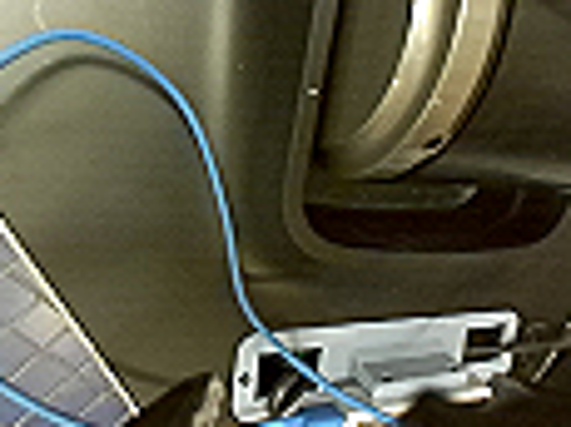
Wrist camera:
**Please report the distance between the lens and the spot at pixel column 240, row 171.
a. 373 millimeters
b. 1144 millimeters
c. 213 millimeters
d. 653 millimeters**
c.

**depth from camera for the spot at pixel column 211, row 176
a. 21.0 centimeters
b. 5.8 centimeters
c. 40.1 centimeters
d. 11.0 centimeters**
a.

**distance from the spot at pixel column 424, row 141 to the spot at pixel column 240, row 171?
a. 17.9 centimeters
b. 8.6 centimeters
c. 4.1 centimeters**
b.

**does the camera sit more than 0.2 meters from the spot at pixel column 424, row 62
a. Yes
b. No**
b.

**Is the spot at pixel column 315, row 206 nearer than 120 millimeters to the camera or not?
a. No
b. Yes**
a.

